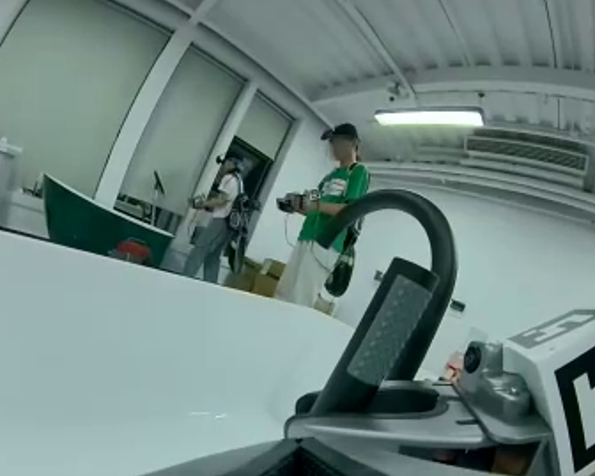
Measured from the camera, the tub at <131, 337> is 66 cm away.
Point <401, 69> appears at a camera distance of 258 cm.
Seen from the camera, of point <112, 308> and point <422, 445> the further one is point <112, 308>.
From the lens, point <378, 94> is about 289 cm away.
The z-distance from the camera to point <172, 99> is 282 cm.
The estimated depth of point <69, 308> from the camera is 55 cm.
